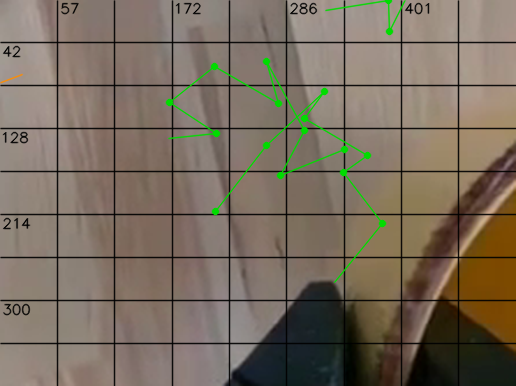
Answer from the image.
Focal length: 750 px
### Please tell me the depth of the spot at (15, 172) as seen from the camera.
roughly 24.0 cm

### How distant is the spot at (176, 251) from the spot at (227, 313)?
roughly 2.5 cm

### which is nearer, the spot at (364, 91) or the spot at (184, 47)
the spot at (364, 91)

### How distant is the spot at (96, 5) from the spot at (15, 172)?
roughly 5.8 cm

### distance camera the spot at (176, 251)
roughly 23.8 cm

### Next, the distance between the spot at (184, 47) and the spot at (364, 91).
roughly 7.1 cm

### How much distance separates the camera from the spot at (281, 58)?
roughly 23.5 cm

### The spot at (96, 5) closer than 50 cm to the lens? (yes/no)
yes

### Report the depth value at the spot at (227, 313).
roughly 23.8 cm

